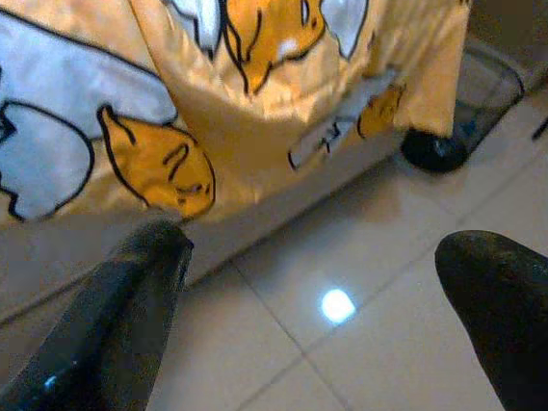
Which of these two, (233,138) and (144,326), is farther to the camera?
(233,138)

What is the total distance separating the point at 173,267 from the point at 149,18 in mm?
359

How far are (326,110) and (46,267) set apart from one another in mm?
418

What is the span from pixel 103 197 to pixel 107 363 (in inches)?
16.46

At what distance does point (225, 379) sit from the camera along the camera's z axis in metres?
0.75

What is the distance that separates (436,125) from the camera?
2.663ft

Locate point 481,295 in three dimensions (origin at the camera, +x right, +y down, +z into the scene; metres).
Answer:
(0.045, 0.020, 0.083)

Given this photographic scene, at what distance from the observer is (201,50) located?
434 mm

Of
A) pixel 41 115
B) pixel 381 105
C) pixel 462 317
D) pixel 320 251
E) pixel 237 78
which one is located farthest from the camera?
pixel 320 251

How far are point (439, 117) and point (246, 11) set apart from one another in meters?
0.52

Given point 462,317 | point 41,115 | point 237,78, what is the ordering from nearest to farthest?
point 462,317, point 41,115, point 237,78

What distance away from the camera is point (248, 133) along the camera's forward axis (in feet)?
1.58

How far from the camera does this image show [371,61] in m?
0.60

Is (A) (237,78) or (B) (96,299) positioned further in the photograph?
(A) (237,78)

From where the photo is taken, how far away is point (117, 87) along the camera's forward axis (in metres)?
0.39

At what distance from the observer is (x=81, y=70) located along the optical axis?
375 mm

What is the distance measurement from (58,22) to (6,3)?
0.04m

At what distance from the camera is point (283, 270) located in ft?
2.86

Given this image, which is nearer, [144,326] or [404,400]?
[144,326]

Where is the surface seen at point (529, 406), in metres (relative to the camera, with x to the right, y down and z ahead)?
(0.047, 0.037, 0.071)

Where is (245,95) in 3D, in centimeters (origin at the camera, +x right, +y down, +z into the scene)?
(-3.3, -12.5, 45.4)

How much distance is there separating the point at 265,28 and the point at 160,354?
44.6 centimetres

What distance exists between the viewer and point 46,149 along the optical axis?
15.09 inches
